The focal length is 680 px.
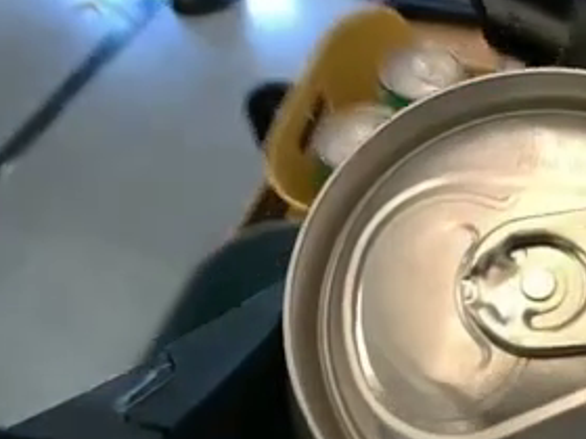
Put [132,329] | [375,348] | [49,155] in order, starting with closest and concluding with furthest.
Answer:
[375,348], [132,329], [49,155]

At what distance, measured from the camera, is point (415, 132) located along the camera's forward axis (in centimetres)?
8.3

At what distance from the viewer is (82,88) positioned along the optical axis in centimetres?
221.8

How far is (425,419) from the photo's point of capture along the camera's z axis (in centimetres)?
6.8

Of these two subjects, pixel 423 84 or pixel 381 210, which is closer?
pixel 381 210

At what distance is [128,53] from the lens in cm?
229.4

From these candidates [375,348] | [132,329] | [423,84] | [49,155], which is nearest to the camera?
[375,348]

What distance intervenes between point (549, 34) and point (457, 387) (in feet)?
0.592

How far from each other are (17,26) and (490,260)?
8.877ft

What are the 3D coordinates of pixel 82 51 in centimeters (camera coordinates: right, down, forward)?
(-65.2, -54.4, 234.7)

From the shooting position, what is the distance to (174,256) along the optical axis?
1719 mm

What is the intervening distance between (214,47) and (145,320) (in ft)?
3.215

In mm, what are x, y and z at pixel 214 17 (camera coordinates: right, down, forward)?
(-246, -669, 2322)

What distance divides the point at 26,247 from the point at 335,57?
1.539 metres

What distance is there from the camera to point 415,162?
8.3 cm

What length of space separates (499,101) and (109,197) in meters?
1.875

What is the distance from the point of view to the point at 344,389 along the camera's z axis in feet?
0.242

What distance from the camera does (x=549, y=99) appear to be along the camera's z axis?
3.07 inches

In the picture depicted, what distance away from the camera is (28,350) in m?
1.640

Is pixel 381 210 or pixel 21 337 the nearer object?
pixel 381 210

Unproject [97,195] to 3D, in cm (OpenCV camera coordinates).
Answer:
(-48.7, -6.6, 190.8)

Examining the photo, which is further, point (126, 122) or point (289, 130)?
point (126, 122)

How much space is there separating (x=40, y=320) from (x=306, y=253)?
5.613 feet
